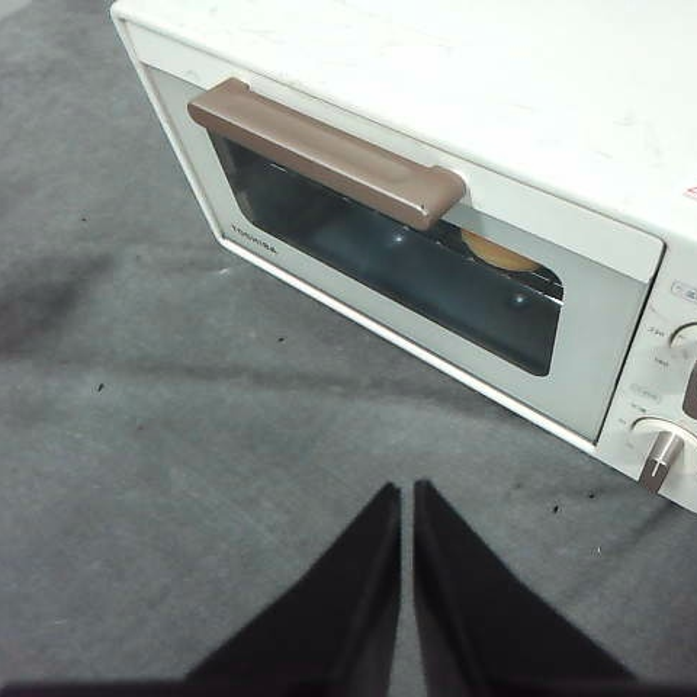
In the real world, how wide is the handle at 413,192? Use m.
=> Approximately 0.025 m
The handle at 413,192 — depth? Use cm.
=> Approximately 25.6 cm
